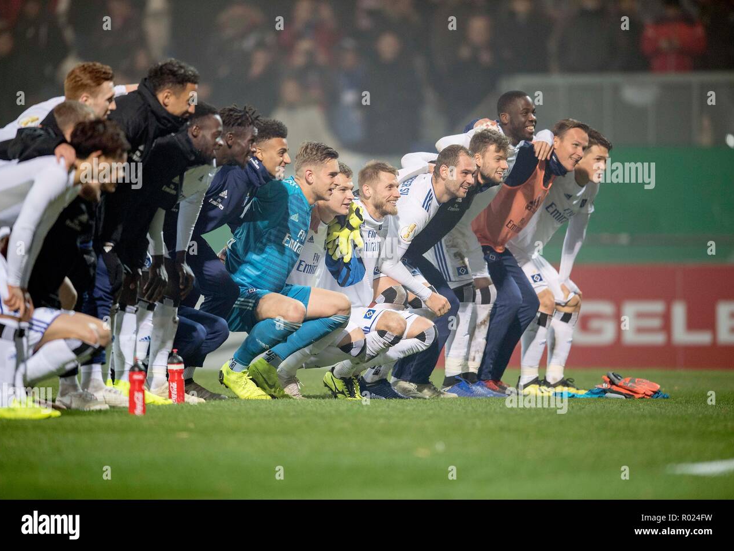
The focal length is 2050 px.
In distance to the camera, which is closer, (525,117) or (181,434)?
(181,434)

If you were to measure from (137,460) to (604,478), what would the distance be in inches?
78.9

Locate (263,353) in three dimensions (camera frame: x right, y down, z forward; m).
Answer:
(-0.75, 0.57, 14.98)

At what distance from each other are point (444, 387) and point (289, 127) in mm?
11408

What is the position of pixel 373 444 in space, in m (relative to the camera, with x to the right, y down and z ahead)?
(0.03, 0.81, 9.88)

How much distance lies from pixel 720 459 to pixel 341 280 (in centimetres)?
772

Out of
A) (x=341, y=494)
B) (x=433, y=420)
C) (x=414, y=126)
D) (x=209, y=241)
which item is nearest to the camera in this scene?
(x=341, y=494)

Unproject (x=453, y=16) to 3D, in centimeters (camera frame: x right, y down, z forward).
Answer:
(128, -380, 3019)

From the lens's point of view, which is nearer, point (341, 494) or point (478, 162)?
point (341, 494)

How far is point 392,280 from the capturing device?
17.2 m

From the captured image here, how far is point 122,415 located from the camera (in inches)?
458

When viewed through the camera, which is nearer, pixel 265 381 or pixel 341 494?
pixel 341 494

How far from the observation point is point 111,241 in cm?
1305

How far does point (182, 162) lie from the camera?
1346cm

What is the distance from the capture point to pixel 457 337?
17813 millimetres

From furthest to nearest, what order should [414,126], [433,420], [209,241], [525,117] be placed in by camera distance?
[414,126]
[209,241]
[525,117]
[433,420]

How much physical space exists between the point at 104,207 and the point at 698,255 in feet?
43.8

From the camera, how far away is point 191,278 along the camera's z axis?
14.3 metres

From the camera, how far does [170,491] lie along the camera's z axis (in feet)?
25.4

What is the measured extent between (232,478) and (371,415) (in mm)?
4140

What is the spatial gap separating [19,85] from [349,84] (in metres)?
5.02

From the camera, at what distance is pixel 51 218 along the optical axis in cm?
1089

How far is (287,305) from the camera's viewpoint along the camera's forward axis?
48.4 feet
